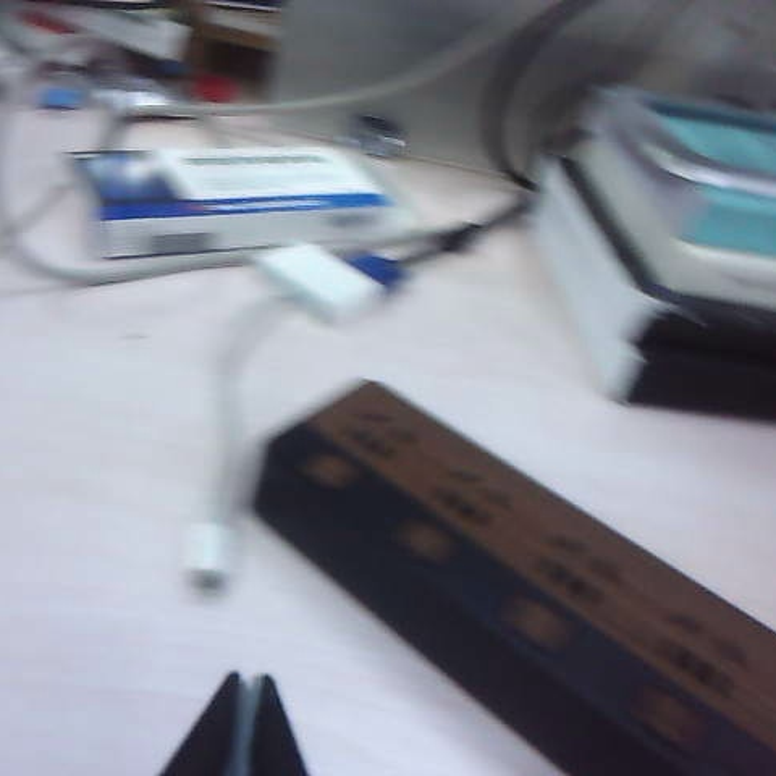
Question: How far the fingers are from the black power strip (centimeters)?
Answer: ~15.4 cm

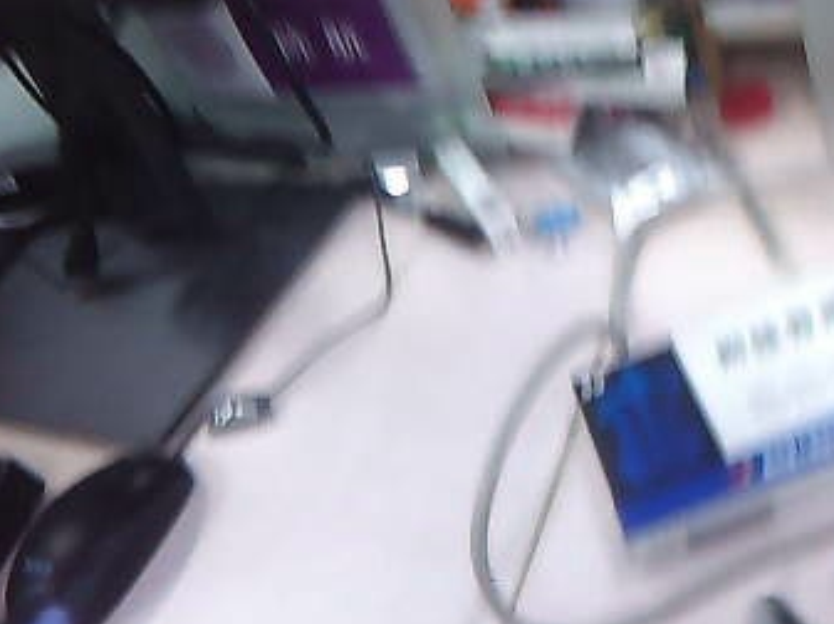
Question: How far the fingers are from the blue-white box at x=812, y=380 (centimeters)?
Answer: ~44.0 cm

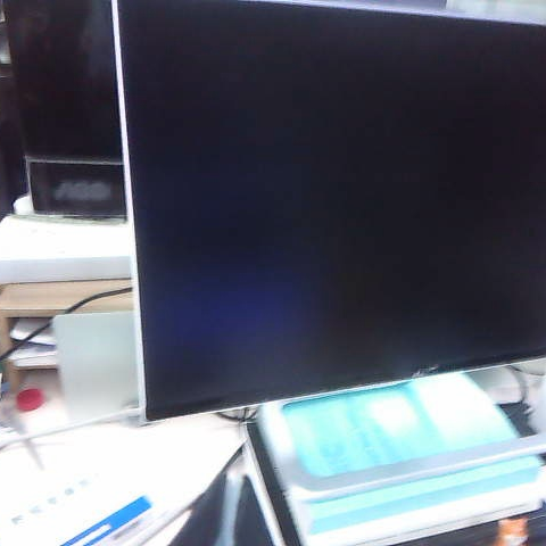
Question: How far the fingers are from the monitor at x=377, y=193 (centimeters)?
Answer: ~32.4 cm

